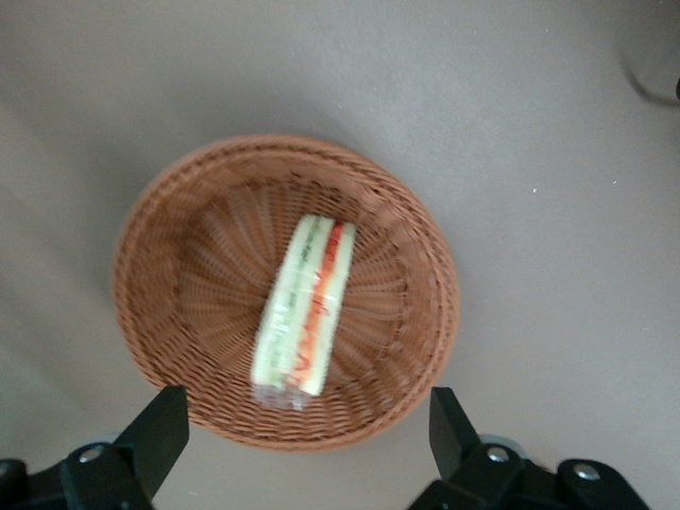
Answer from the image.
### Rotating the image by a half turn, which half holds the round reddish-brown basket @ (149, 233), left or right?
right

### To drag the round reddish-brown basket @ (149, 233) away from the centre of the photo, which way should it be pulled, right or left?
left

